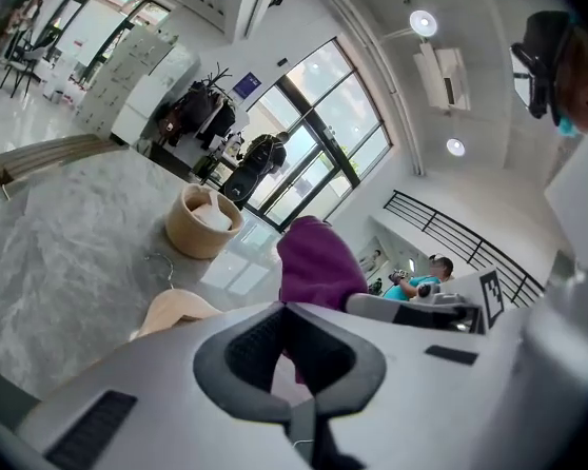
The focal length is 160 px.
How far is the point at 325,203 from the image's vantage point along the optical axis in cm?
445.4

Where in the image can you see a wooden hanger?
[172,314]

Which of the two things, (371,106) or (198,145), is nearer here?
(198,145)

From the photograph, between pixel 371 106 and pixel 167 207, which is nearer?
pixel 167 207

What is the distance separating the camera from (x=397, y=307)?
12.2 centimetres

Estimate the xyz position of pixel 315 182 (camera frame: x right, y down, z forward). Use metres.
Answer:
(0.572, -1.349, 4.002)

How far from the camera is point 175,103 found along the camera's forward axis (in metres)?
1.544

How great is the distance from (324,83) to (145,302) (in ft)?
14.453

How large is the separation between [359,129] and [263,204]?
10.793 feet

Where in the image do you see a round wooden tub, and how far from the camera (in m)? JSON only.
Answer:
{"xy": [200, 228], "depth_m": 0.257}

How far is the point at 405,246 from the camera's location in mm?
4569

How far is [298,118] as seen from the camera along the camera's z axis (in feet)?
9.761

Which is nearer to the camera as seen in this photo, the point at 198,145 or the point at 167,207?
the point at 167,207

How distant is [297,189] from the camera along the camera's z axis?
153.22 inches

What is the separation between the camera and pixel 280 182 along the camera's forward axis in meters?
3.618

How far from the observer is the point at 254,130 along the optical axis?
2.776m

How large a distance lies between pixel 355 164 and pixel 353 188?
67.7cm

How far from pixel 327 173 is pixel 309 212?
115.5 cm

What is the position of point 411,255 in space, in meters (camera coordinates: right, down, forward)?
(3.844, 0.715, 4.651)
